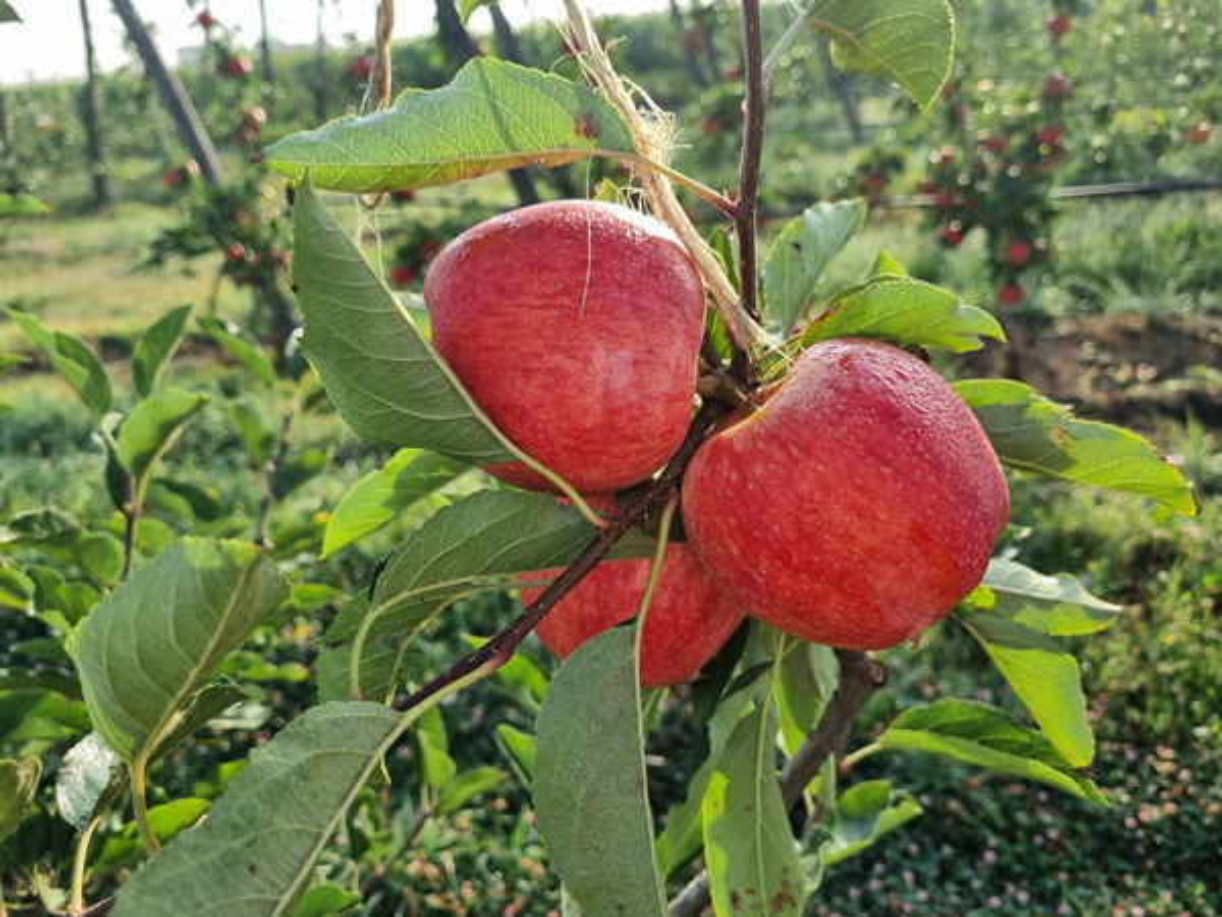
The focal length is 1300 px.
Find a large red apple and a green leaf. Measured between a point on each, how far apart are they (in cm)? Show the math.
Large red apple: pixel (850, 498), depth ~ 32.6 cm
Green leaf: pixel (459, 131), depth ~ 31.1 cm
Gap across the image ~ 13.0 cm
Depth gap = 32.6 - 31.1 = 1.5 cm
Total distance = sqrt(gap across the image**2 + depth gap**2) = sqrt(13.0**2 + 1.5**2) = 13.1 cm
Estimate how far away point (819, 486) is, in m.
0.326
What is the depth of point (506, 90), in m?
0.314
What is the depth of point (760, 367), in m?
0.379
